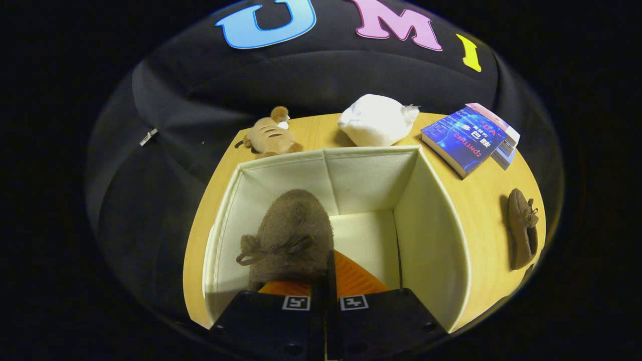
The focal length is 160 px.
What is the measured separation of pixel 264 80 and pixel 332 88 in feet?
0.766

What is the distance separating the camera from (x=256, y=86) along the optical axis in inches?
16.87

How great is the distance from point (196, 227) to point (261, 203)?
298 millimetres

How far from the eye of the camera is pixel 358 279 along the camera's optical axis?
90 millimetres

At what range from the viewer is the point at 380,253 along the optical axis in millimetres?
221

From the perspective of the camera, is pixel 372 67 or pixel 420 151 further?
pixel 372 67

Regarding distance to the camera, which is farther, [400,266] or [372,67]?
[372,67]

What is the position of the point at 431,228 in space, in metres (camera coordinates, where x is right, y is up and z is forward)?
(0.104, -0.048, 0.133)

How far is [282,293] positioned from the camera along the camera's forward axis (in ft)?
0.249

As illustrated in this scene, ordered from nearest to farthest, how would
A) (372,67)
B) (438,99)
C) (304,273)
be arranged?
(304,273) < (372,67) < (438,99)

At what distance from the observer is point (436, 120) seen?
16.60 inches

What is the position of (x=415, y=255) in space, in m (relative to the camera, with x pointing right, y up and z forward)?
(0.108, -0.096, 0.161)

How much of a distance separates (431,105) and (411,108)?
0.392m

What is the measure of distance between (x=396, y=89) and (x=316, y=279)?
0.644 metres

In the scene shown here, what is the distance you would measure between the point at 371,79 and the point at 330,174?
0.487 meters

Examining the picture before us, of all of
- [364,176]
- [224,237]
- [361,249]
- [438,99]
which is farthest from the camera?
[438,99]

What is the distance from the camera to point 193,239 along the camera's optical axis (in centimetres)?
29.4

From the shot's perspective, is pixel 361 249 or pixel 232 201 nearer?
pixel 232 201

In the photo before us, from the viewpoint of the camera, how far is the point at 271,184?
0.190 m

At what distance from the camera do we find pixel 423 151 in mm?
347

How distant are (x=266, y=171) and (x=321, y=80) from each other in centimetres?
45.9

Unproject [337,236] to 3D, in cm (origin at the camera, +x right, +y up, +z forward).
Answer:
(1.9, -9.1, 25.0)

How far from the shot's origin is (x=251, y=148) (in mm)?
459
